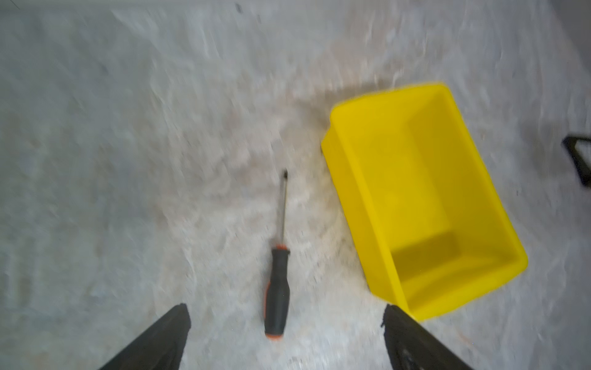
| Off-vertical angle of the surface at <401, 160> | 89° |
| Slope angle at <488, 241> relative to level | 83° |
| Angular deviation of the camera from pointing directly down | 17° |
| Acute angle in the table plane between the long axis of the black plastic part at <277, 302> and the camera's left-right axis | 83° |
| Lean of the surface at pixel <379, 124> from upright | 23° |
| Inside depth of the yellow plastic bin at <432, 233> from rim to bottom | 6.8 centimeters |
